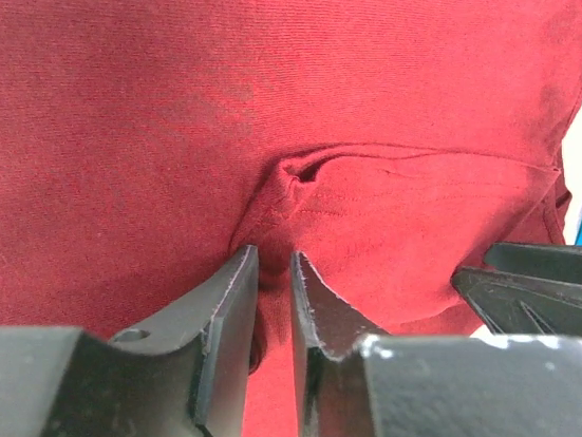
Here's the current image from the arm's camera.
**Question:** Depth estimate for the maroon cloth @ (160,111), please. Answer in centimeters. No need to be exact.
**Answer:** 11 cm

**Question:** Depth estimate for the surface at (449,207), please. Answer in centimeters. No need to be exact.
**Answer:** 20 cm

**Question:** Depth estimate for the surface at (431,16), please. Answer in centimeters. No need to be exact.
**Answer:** 14 cm

